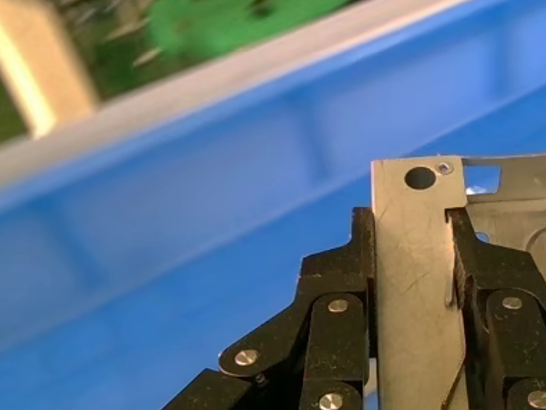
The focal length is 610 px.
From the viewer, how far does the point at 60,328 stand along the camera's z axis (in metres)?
0.408

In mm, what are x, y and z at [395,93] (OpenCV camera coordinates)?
(88, -80, 427)

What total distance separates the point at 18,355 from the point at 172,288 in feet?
0.327

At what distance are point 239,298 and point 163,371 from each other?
6.3cm

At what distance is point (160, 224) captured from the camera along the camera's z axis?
1.329 ft

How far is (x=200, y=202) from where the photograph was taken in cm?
40.9

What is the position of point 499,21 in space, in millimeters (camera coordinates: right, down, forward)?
(167, -135, 426)

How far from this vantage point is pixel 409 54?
0.412m

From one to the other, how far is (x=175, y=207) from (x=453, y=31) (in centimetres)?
22.7

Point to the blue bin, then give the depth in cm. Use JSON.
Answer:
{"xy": [99, 250], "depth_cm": 39.7}

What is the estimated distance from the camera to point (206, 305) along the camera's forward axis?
0.395 meters

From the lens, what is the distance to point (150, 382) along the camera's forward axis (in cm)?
36.5

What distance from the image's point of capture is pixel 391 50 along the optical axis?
0.404m

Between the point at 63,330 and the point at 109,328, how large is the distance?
31mm

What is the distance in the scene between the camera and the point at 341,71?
398 millimetres
